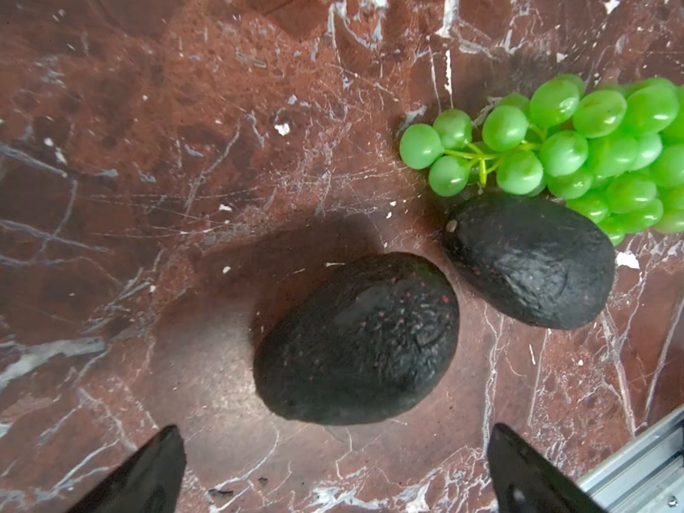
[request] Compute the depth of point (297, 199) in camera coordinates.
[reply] It's about 5.8 in away.
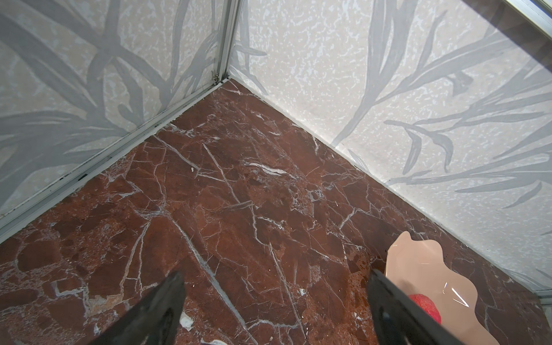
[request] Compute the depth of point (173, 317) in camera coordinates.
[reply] It's about 3.4 in away.
